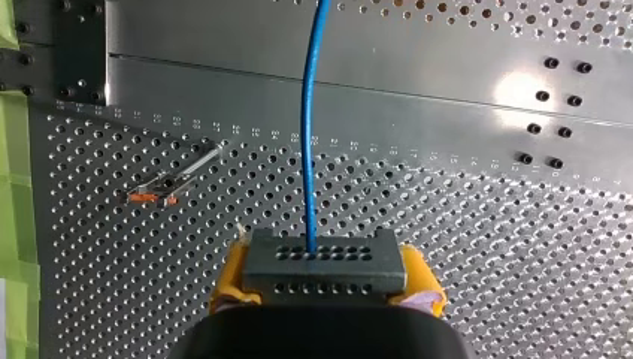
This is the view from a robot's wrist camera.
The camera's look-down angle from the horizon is 74°.
